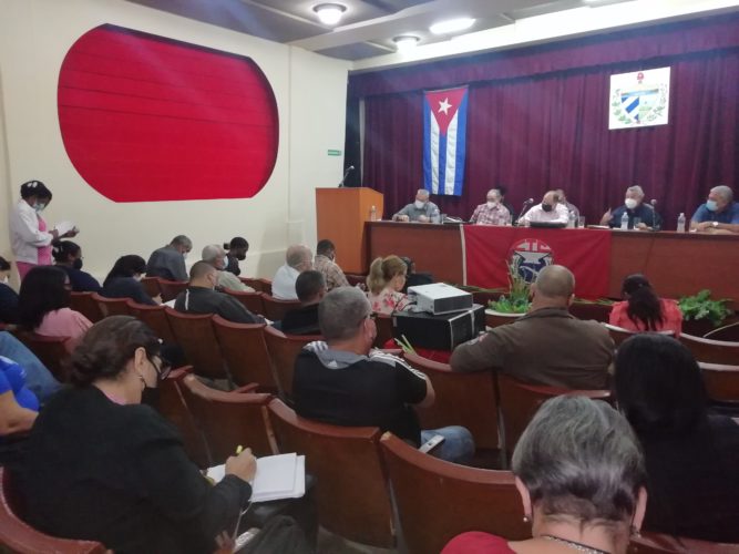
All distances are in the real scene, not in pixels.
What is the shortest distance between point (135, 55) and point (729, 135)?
6701mm

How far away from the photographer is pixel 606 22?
6.52 meters

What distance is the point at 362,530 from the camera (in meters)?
1.70

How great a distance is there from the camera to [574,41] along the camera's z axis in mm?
7039

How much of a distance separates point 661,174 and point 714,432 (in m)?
6.46

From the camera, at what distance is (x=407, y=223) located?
6.49 metres

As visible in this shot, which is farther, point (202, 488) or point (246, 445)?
point (246, 445)

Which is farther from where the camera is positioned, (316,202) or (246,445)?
(316,202)

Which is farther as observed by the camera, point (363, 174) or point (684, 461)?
point (363, 174)

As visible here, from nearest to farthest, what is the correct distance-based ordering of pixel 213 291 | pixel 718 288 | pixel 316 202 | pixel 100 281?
pixel 213 291, pixel 718 288, pixel 100 281, pixel 316 202

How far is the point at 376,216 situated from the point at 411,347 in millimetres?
4430

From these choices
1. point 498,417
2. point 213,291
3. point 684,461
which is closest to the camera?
point 684,461

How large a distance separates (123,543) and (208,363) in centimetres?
212

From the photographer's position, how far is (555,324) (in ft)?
7.30

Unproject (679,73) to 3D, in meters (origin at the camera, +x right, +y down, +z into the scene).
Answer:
(3.60, -2.36, 6.51)

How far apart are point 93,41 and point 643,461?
255 inches

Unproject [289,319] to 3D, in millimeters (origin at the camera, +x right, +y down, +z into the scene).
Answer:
(-429, 230, 3020)

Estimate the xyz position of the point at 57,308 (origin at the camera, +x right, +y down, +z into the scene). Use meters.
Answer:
(-1.56, 0.16, 2.80)

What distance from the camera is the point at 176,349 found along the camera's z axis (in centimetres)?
323

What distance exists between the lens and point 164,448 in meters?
1.23

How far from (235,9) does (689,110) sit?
5358mm

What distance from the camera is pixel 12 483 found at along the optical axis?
126 centimetres

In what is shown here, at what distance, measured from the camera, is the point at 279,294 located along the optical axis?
4355 mm
